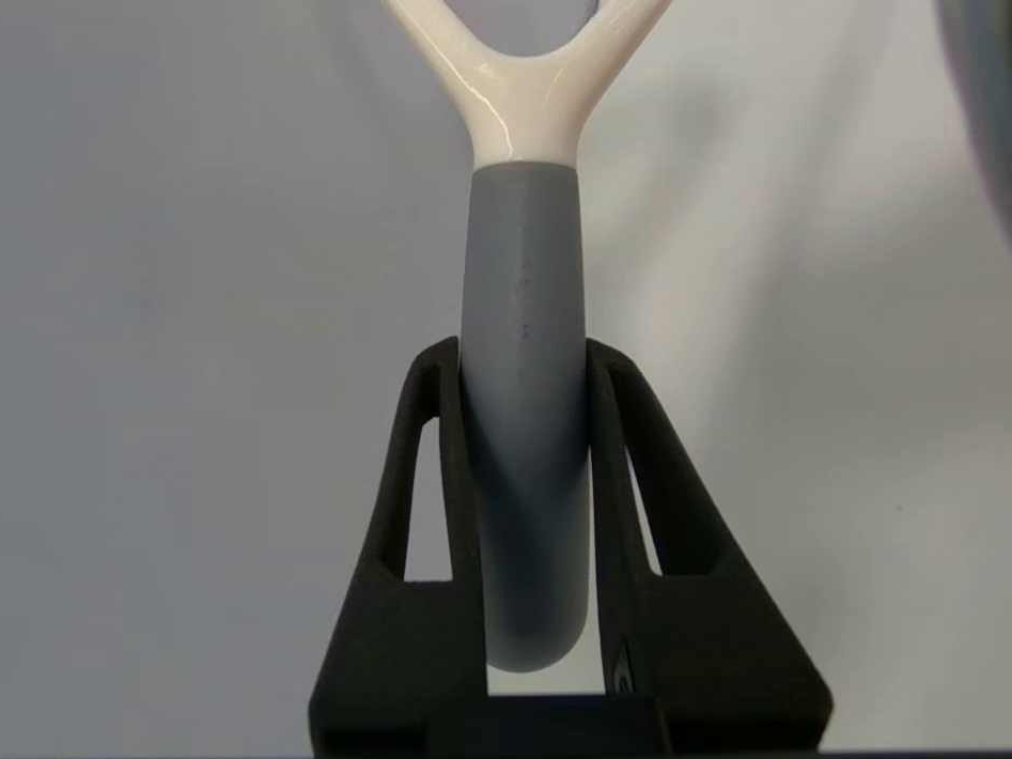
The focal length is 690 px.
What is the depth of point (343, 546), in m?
0.241
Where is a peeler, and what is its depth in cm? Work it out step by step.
Position in the image: (523, 352)
Edges: (527, 57), (527, 671)
Apparent span = 671 - 57 = 614 px
Physical span ≈ 9.9 cm
Distance from the camera = focal length · physical span / apparent span = 690 · 9.9 / 614 = 11.1 cm
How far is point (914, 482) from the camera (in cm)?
17.1
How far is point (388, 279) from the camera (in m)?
0.233
